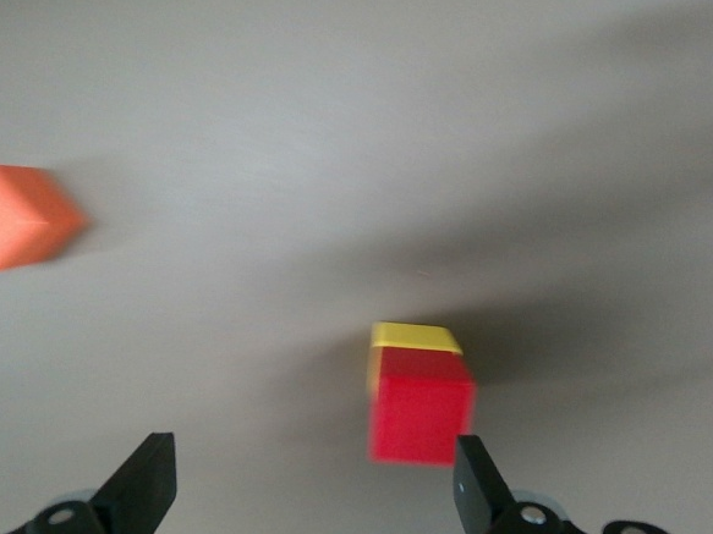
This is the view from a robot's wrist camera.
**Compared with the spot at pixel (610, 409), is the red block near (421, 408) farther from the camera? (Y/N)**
N

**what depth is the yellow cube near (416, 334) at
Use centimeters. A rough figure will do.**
The depth is 30 centimeters.

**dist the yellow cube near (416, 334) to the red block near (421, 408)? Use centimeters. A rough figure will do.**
Around 7 centimeters, point to point.

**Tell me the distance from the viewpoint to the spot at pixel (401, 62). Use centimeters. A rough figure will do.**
About 29 centimeters from the camera.

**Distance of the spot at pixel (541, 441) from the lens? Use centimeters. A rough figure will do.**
That's 34 centimeters.

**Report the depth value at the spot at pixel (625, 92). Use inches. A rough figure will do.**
Close to 12 inches.

